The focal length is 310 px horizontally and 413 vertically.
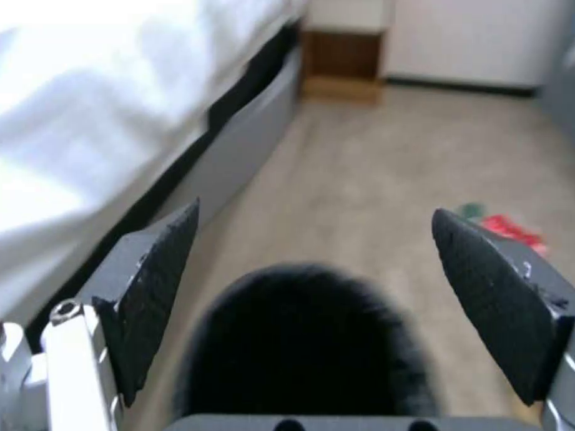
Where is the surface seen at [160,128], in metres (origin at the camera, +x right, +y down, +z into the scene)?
(-0.199, -0.102, 0.479)

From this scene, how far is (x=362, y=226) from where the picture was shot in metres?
0.909

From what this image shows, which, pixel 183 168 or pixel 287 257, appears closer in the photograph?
pixel 183 168

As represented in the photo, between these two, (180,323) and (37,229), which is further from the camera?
(180,323)

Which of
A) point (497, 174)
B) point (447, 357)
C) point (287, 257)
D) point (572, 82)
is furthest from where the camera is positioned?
point (572, 82)

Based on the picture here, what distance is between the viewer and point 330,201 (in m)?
0.991

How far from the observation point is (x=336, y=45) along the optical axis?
173.1 cm

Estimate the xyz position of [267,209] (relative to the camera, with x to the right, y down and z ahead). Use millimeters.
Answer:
(-61, -15, 964)

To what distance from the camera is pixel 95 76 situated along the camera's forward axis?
1.208 ft

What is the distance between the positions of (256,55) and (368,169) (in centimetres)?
50.2

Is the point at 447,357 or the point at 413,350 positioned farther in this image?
the point at 447,357

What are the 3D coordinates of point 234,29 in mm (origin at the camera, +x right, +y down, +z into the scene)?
(-126, -334, 727)

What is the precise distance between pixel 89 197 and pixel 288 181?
29.31 inches

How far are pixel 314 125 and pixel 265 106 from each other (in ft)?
1.270

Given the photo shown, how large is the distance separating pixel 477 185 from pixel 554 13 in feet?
3.244

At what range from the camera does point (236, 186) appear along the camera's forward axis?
993mm

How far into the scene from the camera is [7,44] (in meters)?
0.290

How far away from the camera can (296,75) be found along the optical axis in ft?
4.527

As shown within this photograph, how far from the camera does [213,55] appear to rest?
0.642 m

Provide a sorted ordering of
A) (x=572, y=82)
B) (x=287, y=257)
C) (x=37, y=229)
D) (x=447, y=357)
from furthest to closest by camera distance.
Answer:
1. (x=572, y=82)
2. (x=287, y=257)
3. (x=447, y=357)
4. (x=37, y=229)

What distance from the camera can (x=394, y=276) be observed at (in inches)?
30.55

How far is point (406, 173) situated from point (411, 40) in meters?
0.850

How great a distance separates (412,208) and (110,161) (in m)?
0.856
